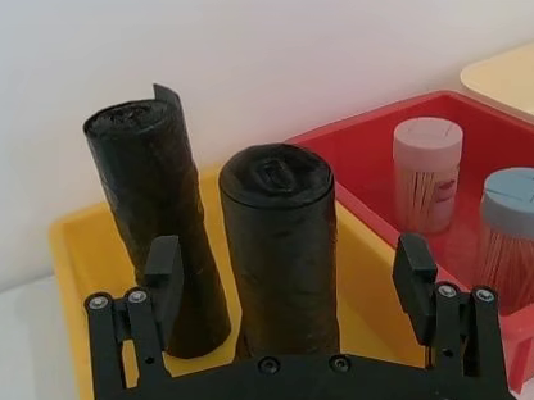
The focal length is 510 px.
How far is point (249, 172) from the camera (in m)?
0.20
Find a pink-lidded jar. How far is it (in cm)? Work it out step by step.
Pixel: (426, 141)
Edges: (428, 118), (428, 233)
Span in the image = 233 - 118 = 115 px
True span ~ 9.4 cm
Distance from the camera = focal length * true span / span in the image = 510 * 9.4 / 115 = 41.7 cm
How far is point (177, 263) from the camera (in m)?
0.17
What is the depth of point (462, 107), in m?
0.47
